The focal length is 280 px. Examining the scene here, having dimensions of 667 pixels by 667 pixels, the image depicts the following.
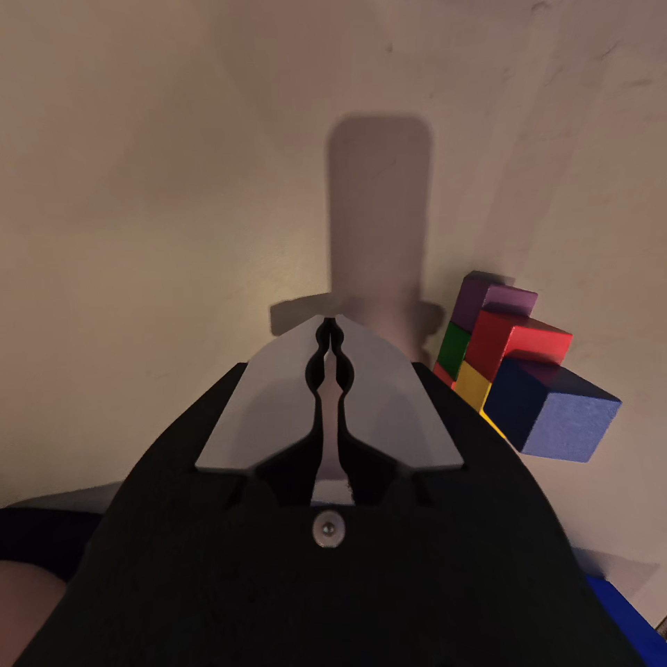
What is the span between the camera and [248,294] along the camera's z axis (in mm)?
150

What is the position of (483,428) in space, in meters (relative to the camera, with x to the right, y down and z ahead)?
(0.039, 0.025, 0.073)

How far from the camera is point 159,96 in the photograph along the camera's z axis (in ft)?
0.40

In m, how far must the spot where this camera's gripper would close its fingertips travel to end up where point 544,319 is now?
0.12

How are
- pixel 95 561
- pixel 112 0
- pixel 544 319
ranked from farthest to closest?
pixel 544 319
pixel 112 0
pixel 95 561

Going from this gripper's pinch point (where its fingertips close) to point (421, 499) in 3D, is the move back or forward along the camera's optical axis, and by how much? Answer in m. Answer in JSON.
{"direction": "back", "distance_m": 0.086}

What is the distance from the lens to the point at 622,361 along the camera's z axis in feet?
0.55

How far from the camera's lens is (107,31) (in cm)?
11.4

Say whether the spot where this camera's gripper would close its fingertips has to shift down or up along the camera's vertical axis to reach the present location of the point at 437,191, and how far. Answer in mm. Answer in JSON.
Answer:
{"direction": "up", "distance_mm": 63}

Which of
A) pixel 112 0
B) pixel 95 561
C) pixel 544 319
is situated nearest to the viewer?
pixel 95 561

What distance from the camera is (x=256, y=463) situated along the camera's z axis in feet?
0.21

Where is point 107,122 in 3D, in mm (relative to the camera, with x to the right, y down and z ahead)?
(-100, -93, 124)

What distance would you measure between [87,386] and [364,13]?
0.23 meters

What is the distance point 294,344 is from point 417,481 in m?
0.06

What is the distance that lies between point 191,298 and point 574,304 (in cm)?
21.1

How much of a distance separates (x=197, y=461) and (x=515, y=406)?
4.08 inches

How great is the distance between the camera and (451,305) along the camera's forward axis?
15.5 cm

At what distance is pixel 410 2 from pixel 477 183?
76 millimetres

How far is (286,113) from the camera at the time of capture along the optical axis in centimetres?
12.5

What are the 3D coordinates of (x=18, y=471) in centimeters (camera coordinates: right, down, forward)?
(-20.6, 9.0, 18.3)

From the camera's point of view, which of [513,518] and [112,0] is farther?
[112,0]

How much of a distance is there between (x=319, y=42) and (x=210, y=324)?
13.8 cm

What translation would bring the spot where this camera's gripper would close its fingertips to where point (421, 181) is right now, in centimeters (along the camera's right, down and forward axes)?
(4.4, -6.7, -1.0)

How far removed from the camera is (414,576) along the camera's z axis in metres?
0.04

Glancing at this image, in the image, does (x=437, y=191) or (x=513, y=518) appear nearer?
(x=513, y=518)

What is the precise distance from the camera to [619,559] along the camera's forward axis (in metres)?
0.23

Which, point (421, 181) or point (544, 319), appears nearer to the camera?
point (421, 181)
